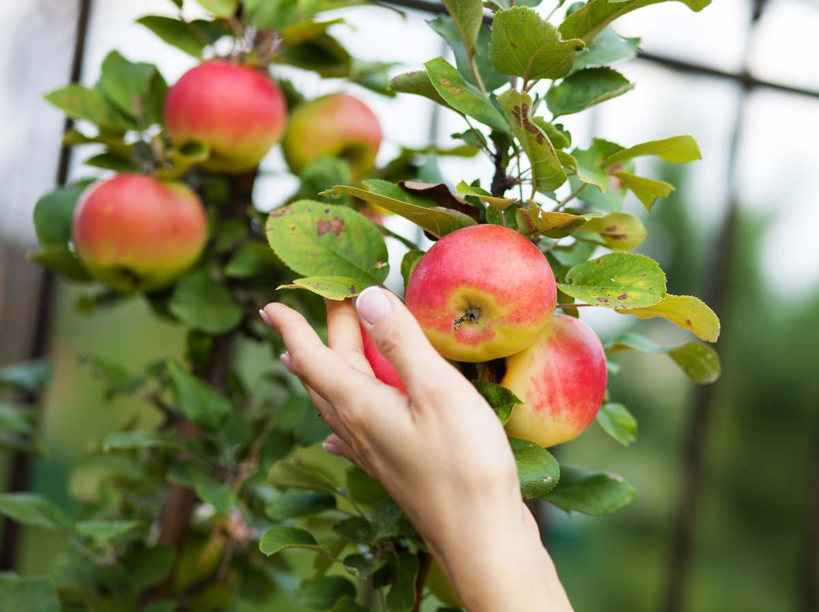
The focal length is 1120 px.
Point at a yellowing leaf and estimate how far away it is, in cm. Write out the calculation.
Position in the image: (683, 315)
Edge pixels: (618, 310), (719, 324)
Apparent size = √((719 − 618)² + (324 − 310)²) = 102 px
Real size ≈ 5.0 cm
Distance = focal length × real size / apparent size = 1120 × 5.0 / 102 = 54.9 cm
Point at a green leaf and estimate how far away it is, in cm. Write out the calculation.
Position in the image: (407, 207)
Edge pixels: (336, 185), (474, 223)
Apparent size = √((474 − 336)² + (223 − 185)²) = 143 px
Real size ≈ 7.0 cm
Distance = focal length × real size / apparent size = 1120 × 7.0 / 143 = 54.8 cm
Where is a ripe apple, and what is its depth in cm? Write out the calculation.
Position in the image: (482, 293)
Edge pixels: (409, 308), (553, 278)
Apparent size = √((553 − 409)² + (308 − 278)²) = 147 px
Real size ≈ 6.9 cm
Distance = focal length × real size / apparent size = 1120 × 6.9 / 147 = 52.6 cm
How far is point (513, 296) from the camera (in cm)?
51.9
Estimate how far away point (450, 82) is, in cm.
55.6
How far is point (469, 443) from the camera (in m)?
0.47
